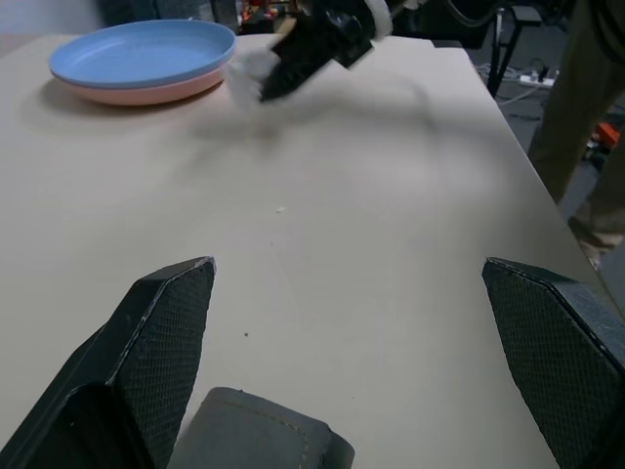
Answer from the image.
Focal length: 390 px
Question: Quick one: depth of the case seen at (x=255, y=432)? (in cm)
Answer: 12.9 centimeters.

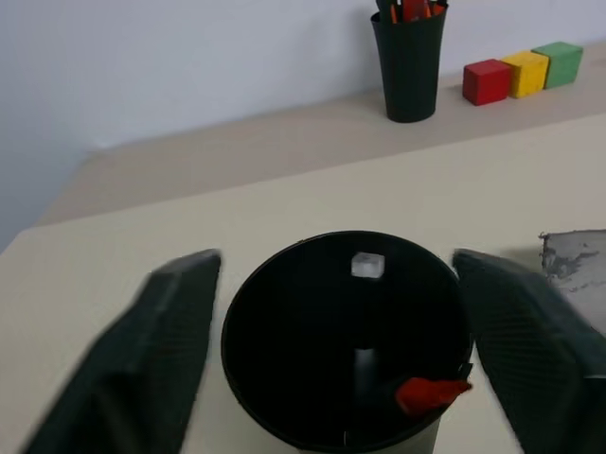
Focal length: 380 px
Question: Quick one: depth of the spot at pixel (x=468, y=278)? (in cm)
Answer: 9.5 centimeters.

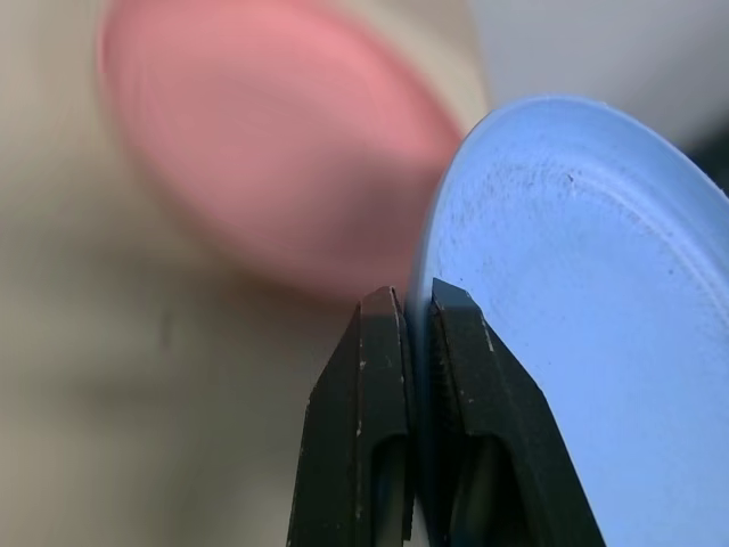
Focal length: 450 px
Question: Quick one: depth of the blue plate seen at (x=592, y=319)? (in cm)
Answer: 14.9 centimeters.

